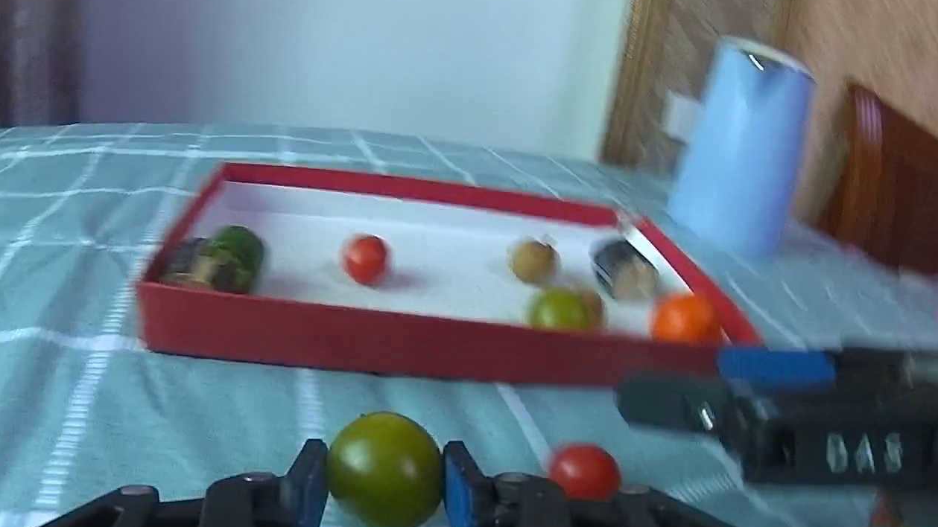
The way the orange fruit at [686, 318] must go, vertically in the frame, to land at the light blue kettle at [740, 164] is up.
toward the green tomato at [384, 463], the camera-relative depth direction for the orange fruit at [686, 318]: closer
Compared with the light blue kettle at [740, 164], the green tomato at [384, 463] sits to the left in the photo.
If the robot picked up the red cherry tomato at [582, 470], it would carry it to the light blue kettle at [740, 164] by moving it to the right in the frame.
